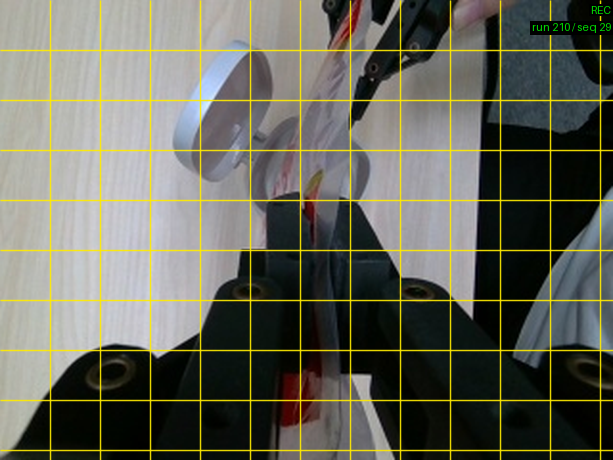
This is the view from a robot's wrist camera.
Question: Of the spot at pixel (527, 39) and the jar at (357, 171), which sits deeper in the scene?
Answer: The spot at pixel (527, 39).

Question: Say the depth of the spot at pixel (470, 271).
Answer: 0.365m.

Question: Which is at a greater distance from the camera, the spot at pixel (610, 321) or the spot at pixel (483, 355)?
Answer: The spot at pixel (610, 321).

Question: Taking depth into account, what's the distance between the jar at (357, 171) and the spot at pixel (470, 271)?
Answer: 0.156m.

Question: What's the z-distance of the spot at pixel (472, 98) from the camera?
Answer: 0.379m.

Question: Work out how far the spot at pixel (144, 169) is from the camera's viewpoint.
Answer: 0.376m.

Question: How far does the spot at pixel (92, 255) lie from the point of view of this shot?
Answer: 0.369m.

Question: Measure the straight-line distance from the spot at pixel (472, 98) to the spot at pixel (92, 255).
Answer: 0.372m.

